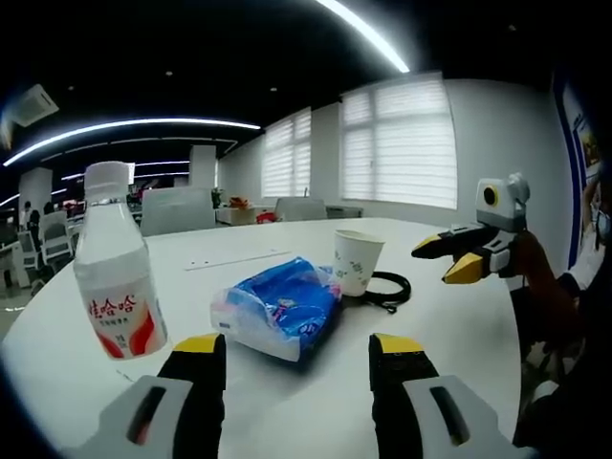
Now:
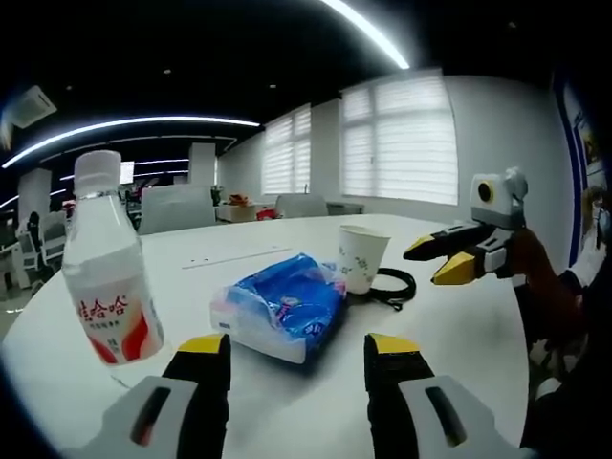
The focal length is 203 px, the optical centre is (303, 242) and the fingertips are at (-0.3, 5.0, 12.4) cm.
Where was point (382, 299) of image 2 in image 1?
[377, 302]
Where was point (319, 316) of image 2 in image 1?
[314, 317]
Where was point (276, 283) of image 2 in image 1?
[274, 285]
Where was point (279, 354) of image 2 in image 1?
[276, 352]
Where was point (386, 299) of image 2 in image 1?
[381, 302]
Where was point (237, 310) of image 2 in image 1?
[236, 310]
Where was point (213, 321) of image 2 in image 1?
[213, 321]
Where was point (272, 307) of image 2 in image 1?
[269, 308]
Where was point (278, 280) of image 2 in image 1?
[276, 283]
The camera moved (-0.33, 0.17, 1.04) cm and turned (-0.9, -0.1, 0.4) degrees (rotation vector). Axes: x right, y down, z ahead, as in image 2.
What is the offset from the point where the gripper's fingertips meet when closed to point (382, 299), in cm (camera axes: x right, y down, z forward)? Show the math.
Same point in image 1: (377, 302)
Lens distortion: small
With the camera's turn undone = (377, 302) rotated by (0.9, 0.1, -0.4) degrees = (377, 298)
Disparity in x = 377 − 382 = -5 px, too small to triangulate
Estimated depth ≈ 26.9 cm
Right of the camera ≈ 11.5 cm
Down from the camera ≈ 8.3 cm
Offset = (right, down, depth) − fingertips = (11.5, 8.3, 26.9) − (-0.3, 5.0, 12.4) = (11.8, 3.3, 14.5) cm
Between the fingers? no
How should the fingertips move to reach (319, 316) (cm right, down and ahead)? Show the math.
Same point in image 1: (314, 317)
Lens distortion: small
With the camera's turn undone = (314, 317) rotated by (0.9, 0.1, -0.4) degrees = (315, 313)
Disparity in x = 315 − 319 = -4 px, too small to triangulate
Estimated depth ≈ 17.0 cm
Right of the camera ≈ 1.5 cm
Down from the camera ≈ 6.6 cm
Offset = (right, down, depth) − fingertips = (1.5, 6.6, 17.0) − (-0.3, 5.0, 12.4) = (1.8, 1.6, 4.6) cm
Between the fingers? no
